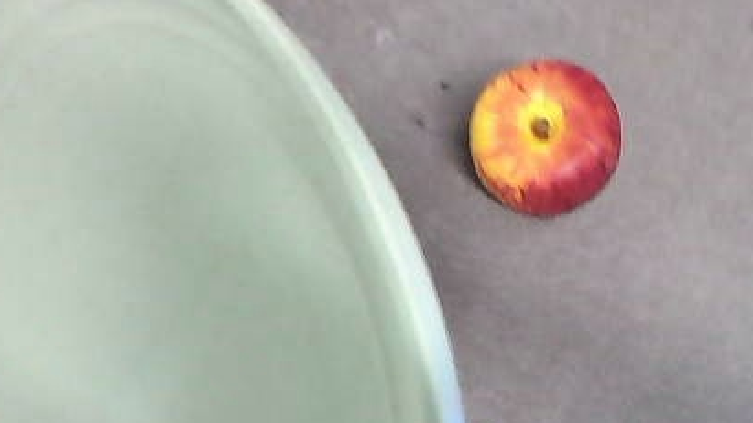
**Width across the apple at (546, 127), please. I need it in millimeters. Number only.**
69

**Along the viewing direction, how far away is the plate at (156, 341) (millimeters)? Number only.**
181

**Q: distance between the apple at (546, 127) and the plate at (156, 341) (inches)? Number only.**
9.3

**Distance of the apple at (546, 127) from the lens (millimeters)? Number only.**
375

